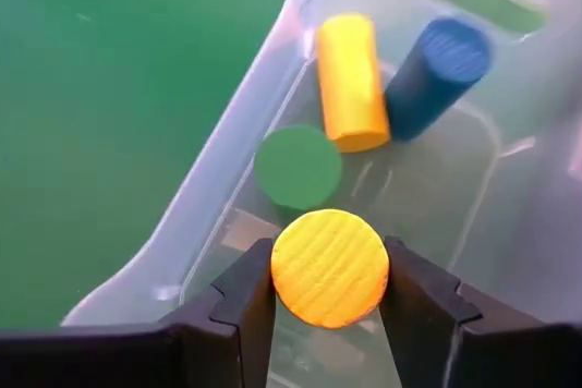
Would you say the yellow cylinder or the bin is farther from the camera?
bin
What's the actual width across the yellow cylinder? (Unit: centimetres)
2.9
